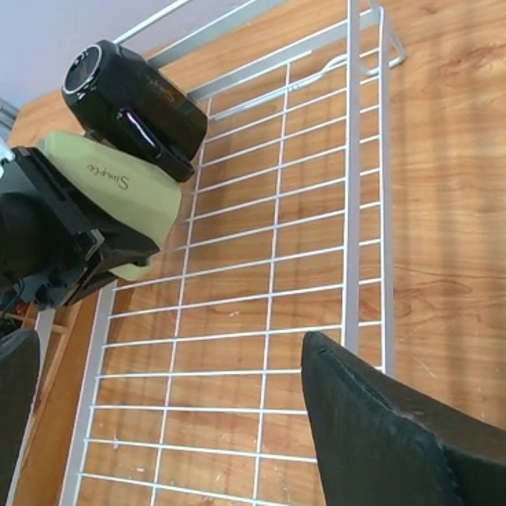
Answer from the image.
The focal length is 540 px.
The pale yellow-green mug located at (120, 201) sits 27.0cm from the gripper's fingertips.
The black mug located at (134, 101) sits 32.1cm from the gripper's fingertips.
